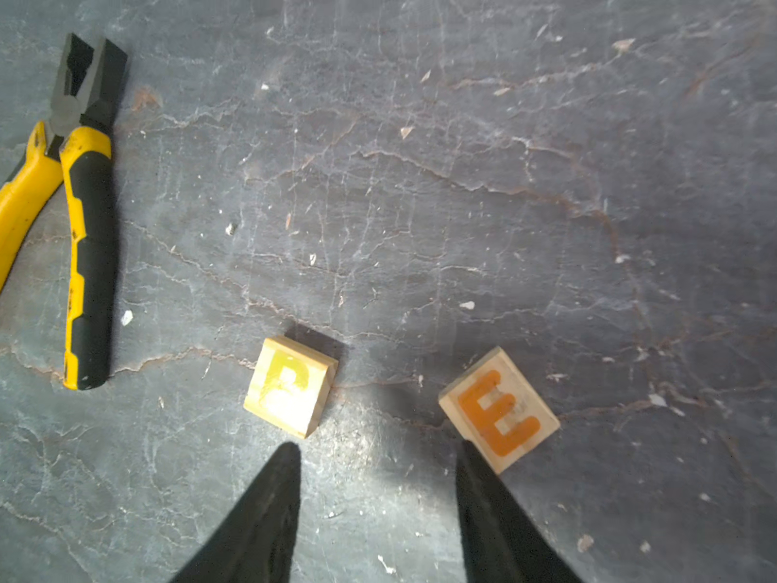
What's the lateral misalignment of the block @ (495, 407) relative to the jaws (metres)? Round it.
Taken left-right from the claw, the block @ (495, 407) is located 0.04 m to the right.

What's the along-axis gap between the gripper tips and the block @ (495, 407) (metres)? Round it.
The gripper's remaining advance to be level with the block @ (495, 407) is 0.02 m.

